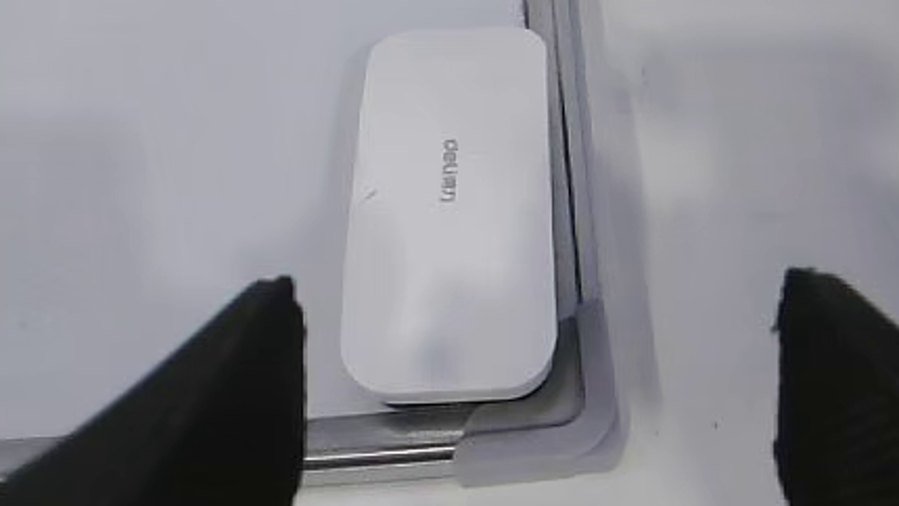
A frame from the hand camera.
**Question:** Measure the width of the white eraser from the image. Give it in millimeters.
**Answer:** 63 mm

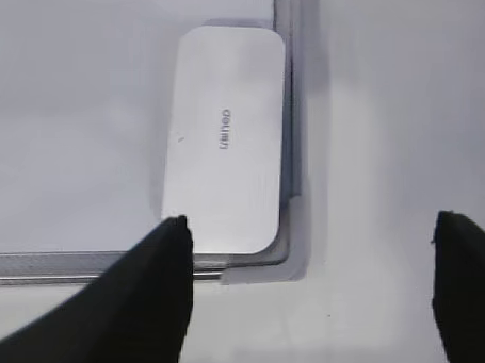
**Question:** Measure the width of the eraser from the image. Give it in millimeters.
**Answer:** 64 mm

